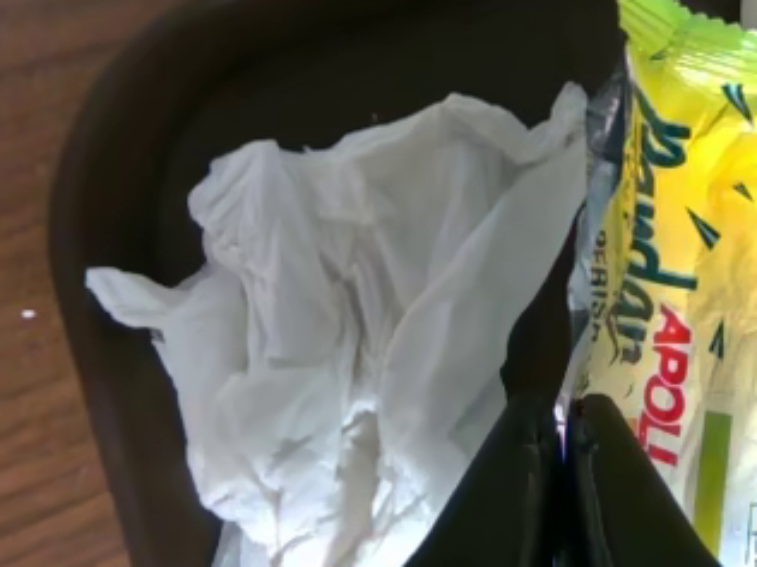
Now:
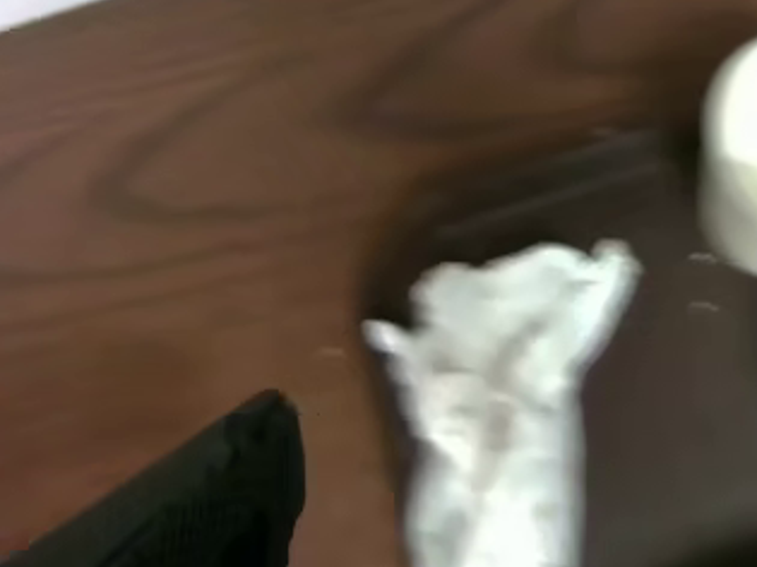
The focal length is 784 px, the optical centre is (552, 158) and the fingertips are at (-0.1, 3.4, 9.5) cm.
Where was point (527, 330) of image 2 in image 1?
[408, 269]
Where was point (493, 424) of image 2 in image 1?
[348, 464]
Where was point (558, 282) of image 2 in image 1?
[475, 169]
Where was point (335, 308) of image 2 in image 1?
[27, 231]
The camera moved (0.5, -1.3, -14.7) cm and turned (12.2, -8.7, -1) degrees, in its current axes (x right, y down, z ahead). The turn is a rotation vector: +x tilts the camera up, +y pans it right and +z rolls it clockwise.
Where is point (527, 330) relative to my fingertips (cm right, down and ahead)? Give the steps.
In image 1: (408, 269)
Lens distortion: small
Without the rotation = (408, 269) rotated by (-12.2, 8.7, 1) degrees = (521, 443)
Shift in y = 443 - 330 = 113 px
Pixels from centre = 443 - 158 = 285 px
Depth = (focal length × move down - pixels from centre × move ahead) / shift = (784 × (-1.3) - 285 × (-14.7)) / 113 = (-1019.2 - (-4189.5)) / 113 = 3170.3 / 113 = 28.1 cm
Right of the camera = (x - centre x) × depth / focal length = (527 - 552) × 28.1 / 784 = -0.9 cm
Down from the camera = (y - centre y) × depth / focal length = (330 - 158) × 28.1 / 784 = 6.2 cm
Offset = (right, down, depth) - fingertips = (-0.9, 6.2, 28.1) - (-0.1, 3.4, 9.5) = (-0.8, 2.8, 18.6) cm
Between the fingers? no
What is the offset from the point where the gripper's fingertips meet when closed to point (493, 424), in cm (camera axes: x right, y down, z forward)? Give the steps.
In image 1: (348, 464)
Lens distortion: small
Without the rotation = (348, 464) rotated by (-12.2, 8.7, 1) degrees = (449, 661)
Shift in y = 661 - 424 = 237 px
Pixels from centre = 661 - 158 = 503 px
Depth = (focal length × move down - pixels from centre × move ahead) / shift = (784 × (-1.3) - 503 × (-14.7)) / 237 = (-1019.2 - (-7394.1)) / 237 = 6374.9 / 237 = 26.9 cm
Right of the camera = (x - centre x) × depth / focal length = (493 - 552) × 26.9 / 784 = -2.0 cm
Down from the camera = (y - centre y) × depth / focal length = (424 - 158) × 26.9 / 784 = 9.1 cm
Offset = (right, down, depth) - fingertips = (-2.0, 9.1, 26.9) - (-0.1, 3.4, 9.5) = (-1.9, 5.7, 17.4) cm
Between the fingers? no
